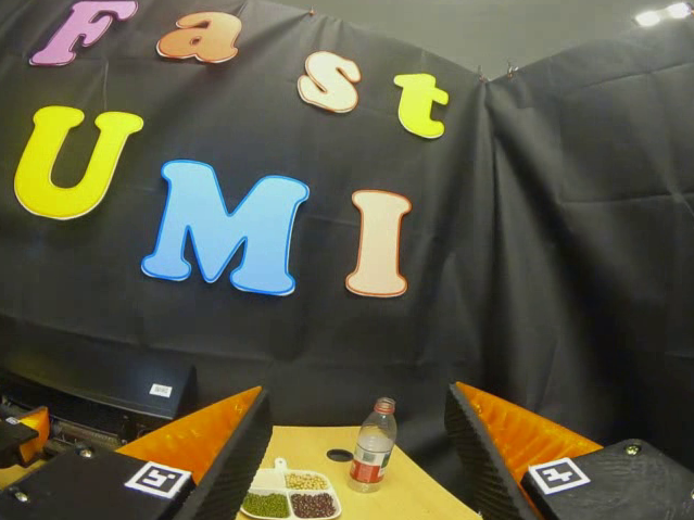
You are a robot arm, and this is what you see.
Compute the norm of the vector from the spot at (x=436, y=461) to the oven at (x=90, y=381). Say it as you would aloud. Eight hundred forty-three millimetres.
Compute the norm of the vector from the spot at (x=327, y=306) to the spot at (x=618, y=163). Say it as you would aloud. Eight hundred seventy-three millimetres.
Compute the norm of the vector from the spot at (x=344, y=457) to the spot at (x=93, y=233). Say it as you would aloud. Seven hundred twenty-nine millimetres.
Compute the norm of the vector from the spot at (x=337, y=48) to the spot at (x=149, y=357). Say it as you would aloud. One thousand fifty-one millimetres.
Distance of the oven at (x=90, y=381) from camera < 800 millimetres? Yes.
